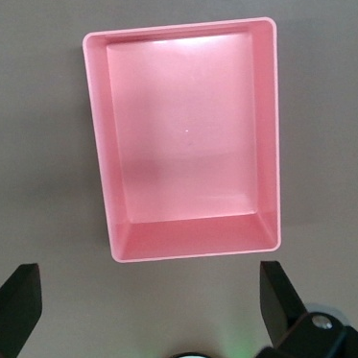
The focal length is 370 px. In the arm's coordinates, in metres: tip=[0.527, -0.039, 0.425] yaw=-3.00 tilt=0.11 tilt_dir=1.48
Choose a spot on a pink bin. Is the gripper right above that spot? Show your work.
Pink bin: pixel (193, 242)
Going straight down, the gripper lands at: (171, 111)
Offset right in the image ≈ 0.033 m
Offset up in the image ≈ -0.189 m
Image right, in the arm's axes = (cos(yaw), sin(yaw)) = (cos(-3.00), sin(-3.00)) = (-0.990, -0.141)
Image up, in the arm's axes = (-sin(yaw), cos(yaw)) = (0.141, -0.990)
Move = offset right × image right + offset up × image up = 0.033 × (-0.990, -0.141) + (-0.189) × (0.141, -0.990) = (-0.059, 0.182) m
Target = tip + move = (0.527, -0.039) + (-0.059, 0.182) = (0.468, 0.143) m
Length of the move = √((-0.059)² + 0.182²) = 0.191 m
Lined up (within 0.02 m)? 0.191 ≥ 0.02, so no
